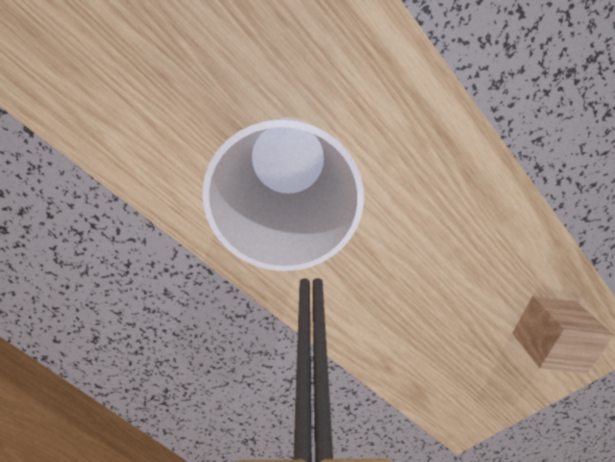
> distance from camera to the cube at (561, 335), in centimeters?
The camera is 27.5 cm from the cube at (561, 335).
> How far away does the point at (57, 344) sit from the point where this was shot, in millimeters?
Roughly 324 mm.
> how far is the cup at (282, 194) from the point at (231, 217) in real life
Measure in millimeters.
Best guess: 65 mm.
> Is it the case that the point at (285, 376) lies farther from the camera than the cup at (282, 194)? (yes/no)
yes
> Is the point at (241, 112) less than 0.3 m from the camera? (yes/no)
yes
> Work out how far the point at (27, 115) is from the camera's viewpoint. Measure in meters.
0.236 m, roughly.
